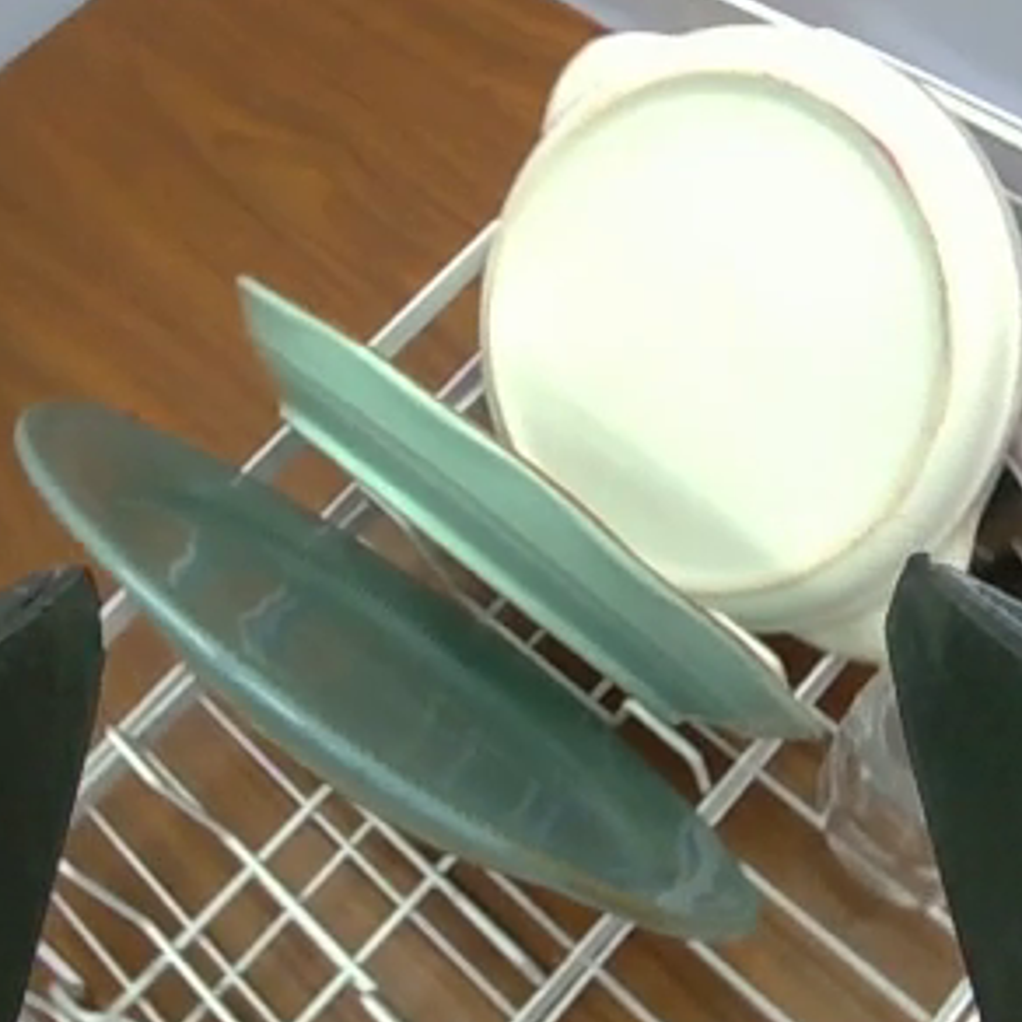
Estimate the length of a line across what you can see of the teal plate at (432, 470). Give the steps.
True size ≈ 16.6 cm
Edges: (245, 323), (784, 736)
Apparent size = √((784 − 245)² + (736 − 323)²) = 679 px
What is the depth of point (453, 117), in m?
0.650
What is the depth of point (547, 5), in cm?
67.4
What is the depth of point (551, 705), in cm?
43.1
